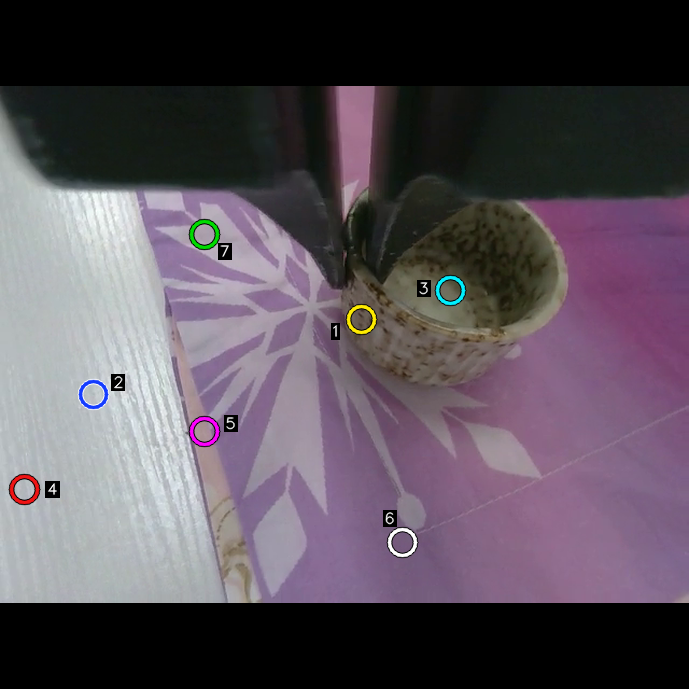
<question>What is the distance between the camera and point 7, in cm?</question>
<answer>It's about 17.4 centimeters away.</answer>
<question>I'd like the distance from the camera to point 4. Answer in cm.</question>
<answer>The camera is 12.7 centimeters from point 4.</answer>
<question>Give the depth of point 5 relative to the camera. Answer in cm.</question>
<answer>I'd say 13.8 centimeters.</answer>
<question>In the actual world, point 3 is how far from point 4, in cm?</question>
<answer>About 15.5 centimeters apart.</answer>
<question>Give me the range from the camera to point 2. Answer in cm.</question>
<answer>About 14.2 centimeters from the camera.</answer>
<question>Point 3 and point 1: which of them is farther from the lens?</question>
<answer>Point 3 is further away.</answer>
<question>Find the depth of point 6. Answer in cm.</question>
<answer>About 12.6 centimeters.</answer>
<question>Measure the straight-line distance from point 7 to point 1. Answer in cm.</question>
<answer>About 8.3 centimeters apart.</answer>
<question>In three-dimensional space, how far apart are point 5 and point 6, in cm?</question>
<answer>About 7.1 centimeters apart.</answer>
